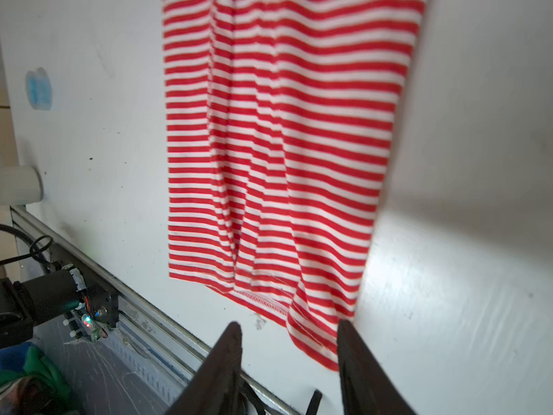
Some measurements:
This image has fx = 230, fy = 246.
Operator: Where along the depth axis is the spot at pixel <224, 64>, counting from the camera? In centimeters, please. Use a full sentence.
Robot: The range from the camera to the spot at pixel <224, 64> is 18.5 cm.
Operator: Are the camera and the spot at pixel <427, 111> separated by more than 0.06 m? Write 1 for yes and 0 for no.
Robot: 1
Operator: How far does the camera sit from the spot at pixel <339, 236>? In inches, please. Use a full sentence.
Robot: The camera is separated from the spot at pixel <339, 236> by 6.3 in.
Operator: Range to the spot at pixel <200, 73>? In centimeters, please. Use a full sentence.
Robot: Looking through the camera, the spot at pixel <200, 73> is about 20.2 cm away.
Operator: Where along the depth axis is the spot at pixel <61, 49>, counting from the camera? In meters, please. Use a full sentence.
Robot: The distance between the lens and the spot at pixel <61, 49> is 0.320 m.
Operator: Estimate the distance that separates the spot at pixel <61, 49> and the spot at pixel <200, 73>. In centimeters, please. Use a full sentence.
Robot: A straight line from the spot at pixel <61, 49> to the spot at pixel <200, 73> would be 26.6 cm long.
